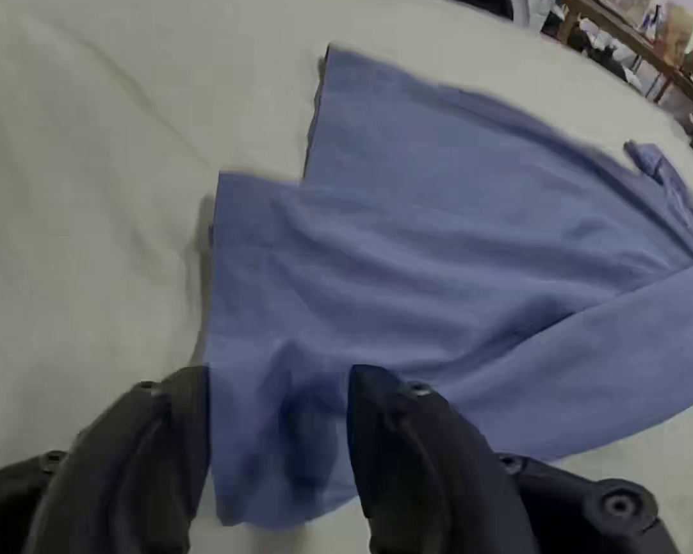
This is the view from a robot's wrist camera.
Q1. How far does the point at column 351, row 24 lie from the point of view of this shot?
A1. 0.383 meters.

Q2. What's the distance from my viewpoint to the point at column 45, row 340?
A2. 0.118 meters.

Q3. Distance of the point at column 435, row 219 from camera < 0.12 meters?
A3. No.

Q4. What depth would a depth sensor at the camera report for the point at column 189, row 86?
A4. 0.224 meters.

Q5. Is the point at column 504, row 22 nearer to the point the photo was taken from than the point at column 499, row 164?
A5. No.

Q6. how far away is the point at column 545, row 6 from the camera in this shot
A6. 0.971 meters.

